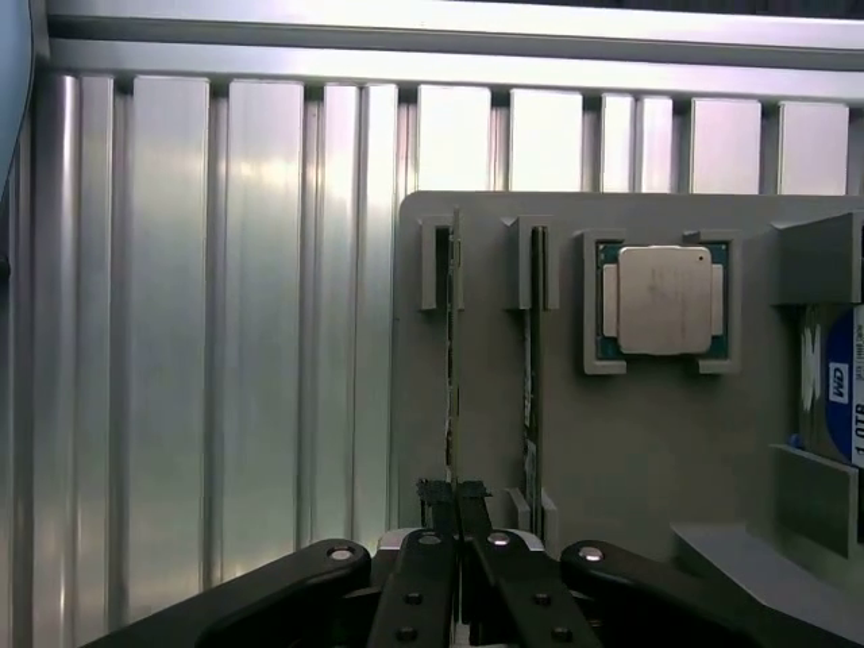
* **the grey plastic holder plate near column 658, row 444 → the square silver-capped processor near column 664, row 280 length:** 7.0 cm
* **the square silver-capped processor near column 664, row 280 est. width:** 3.7 cm
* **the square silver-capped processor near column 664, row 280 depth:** 20.9 cm
